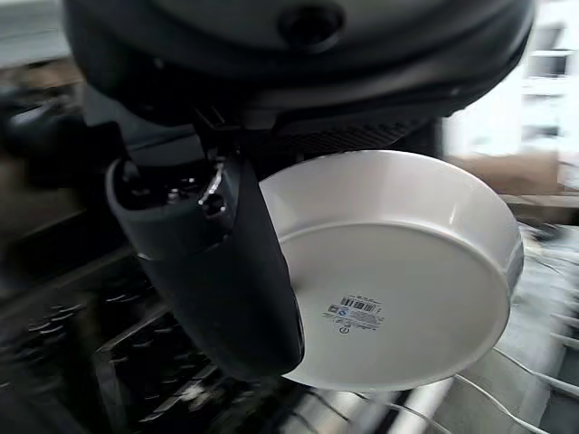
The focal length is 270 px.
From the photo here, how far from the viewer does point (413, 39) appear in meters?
0.04

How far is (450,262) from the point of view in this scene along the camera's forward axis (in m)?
0.10

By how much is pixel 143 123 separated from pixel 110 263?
0.508 feet

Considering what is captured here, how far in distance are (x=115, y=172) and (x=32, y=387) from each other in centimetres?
17.7

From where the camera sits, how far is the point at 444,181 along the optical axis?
0.10 meters

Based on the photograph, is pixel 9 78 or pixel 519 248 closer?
pixel 519 248

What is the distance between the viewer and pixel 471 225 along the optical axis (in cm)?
9.6

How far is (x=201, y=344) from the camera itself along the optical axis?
0.07 m

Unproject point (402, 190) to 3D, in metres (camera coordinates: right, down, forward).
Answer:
(0.040, -0.013, 0.094)

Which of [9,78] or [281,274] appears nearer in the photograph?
[281,274]

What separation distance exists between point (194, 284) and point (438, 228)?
0.08 meters

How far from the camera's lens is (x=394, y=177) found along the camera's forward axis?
0.10 m

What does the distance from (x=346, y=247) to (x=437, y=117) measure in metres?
0.05

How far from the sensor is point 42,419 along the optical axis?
0.508ft

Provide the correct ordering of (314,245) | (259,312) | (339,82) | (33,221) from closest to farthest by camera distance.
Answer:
(339,82), (259,312), (314,245), (33,221)

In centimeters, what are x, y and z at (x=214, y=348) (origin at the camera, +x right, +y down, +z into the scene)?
(-2.0, 3.3, 7.4)

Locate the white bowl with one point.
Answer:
(406, 271)

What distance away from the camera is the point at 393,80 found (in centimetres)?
4.7
